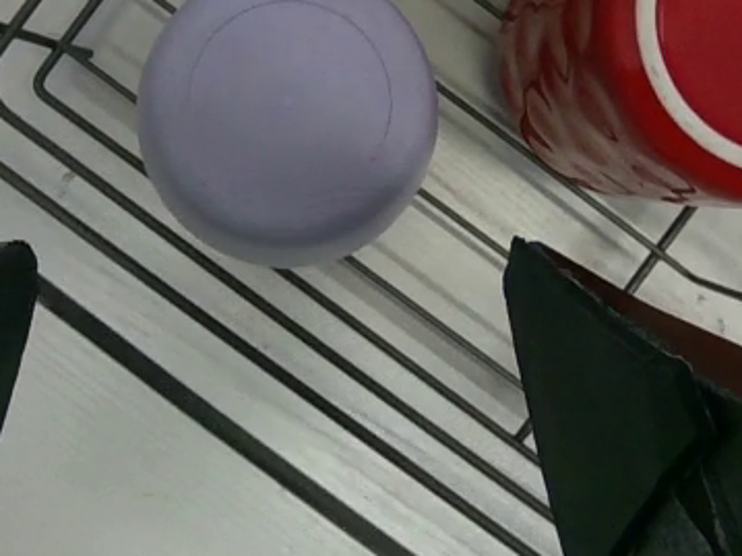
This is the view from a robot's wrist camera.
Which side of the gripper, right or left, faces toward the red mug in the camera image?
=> right
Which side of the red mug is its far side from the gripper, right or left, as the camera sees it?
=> right
